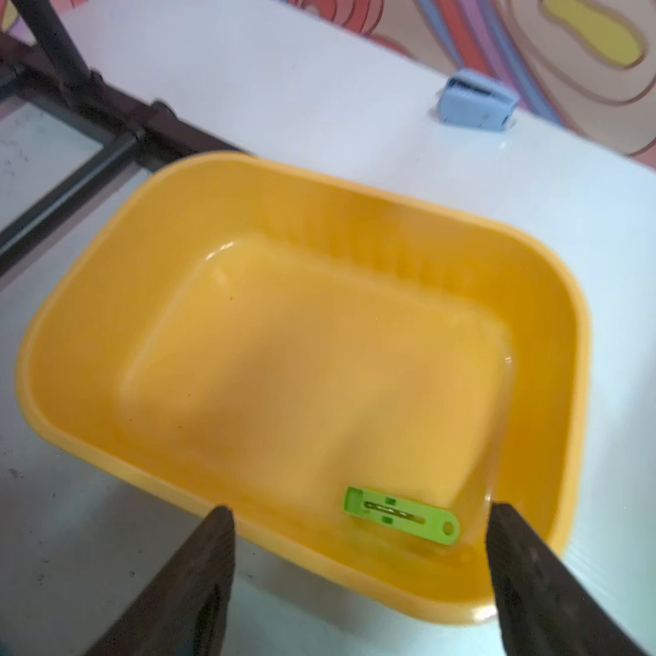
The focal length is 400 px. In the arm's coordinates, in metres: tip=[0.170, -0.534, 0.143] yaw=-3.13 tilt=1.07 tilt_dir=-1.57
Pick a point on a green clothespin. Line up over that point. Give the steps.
Green clothespin: pixel (400, 515)
Going straight down, the gripper lands at: (360, 553)
Offset right in the picture ≈ 0.018 m
Offset up in the picture ≈ 0.017 m
Picture right, in the arm's axes = (cos(yaw), sin(yaw)) = (cos(-3.13), sin(-3.13)) = (-1.000, -0.012)
Picture up, in the arm's axes = (-sin(yaw), cos(yaw)) = (0.012, -1.000)
Move = offset right * picture right + offset up * picture up = 0.018 * (-1.000, -0.012) + 0.017 * (0.012, -1.000) = (-0.018, -0.017) m
New position = tip + move = (0.170, -0.534) + (-0.018, -0.017) = (0.152, -0.551) m
Distance to move = sqrt((-0.018)^2 + (-0.017)^2) = 0.025 m
Lined up before moving (within 0.02 m)? 0.025 >= 0.02, so no
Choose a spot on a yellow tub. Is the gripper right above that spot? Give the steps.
Yellow tub: pixel (75, 347)
Going straight down, the gripper lands at: (360, 553)
Offset right in the picture ≈ -0.140 m
Offset up in the picture ≈ 0.085 m
Picture right, in the arm's axes = (cos(yaw), sin(yaw)) = (cos(-3.13), sin(-3.13)) = (-1.000, -0.012)
Picture up, in the arm's axes = (-sin(yaw), cos(yaw)) = (0.012, -1.000)
Move = offset right * picture right + offset up * picture up = -0.140 * (-1.000, -0.012) + 0.085 * (0.012, -1.000) = (0.141, -0.083) m
New position = tip + move = (0.170, -0.534) + (0.141, -0.083) = (0.311, -0.617) m
Distance to move = sqrt(0.141^2 + (-0.083)^2) = 0.164 m
Lined up (within 0.02 m)? 0.164 >= 0.02, so no
